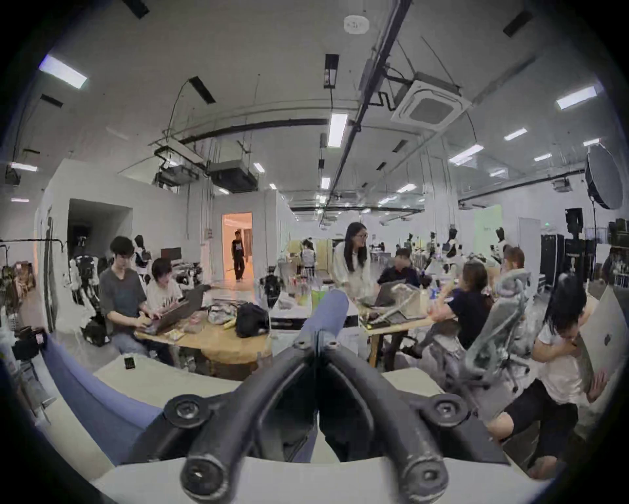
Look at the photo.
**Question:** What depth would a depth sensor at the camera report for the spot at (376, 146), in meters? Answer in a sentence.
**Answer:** Looking through the camera, the spot at (376, 146) is about 6.54 meters away.

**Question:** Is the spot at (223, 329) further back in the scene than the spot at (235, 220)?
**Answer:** No

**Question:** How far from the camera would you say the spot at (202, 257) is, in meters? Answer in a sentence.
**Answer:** In camera coordinates, the spot at (202, 257) has a depth of 5.31 meters.

